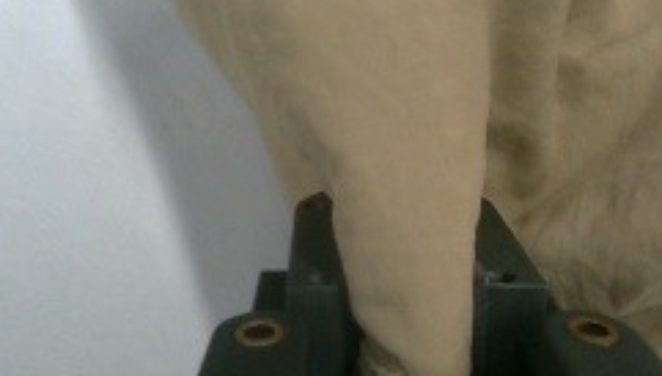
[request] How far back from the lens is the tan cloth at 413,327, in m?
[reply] about 0.074 m
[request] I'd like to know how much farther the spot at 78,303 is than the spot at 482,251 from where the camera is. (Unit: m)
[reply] about 0.038 m
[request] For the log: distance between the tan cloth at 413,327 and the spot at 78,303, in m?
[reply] about 0.076 m
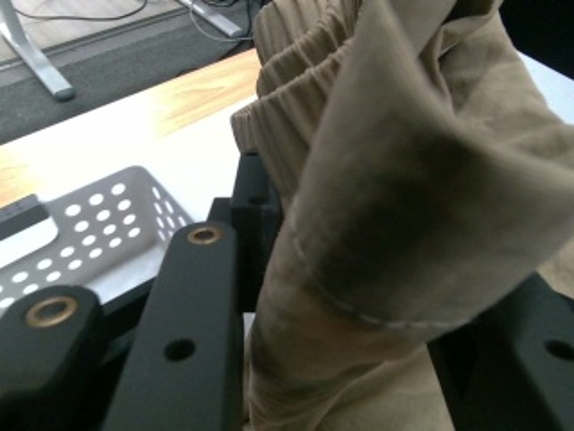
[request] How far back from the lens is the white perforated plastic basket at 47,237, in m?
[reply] about 0.244 m
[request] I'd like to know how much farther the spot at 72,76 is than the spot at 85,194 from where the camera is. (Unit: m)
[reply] about 1.190 m
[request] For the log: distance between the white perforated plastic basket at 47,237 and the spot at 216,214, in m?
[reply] about 0.199 m
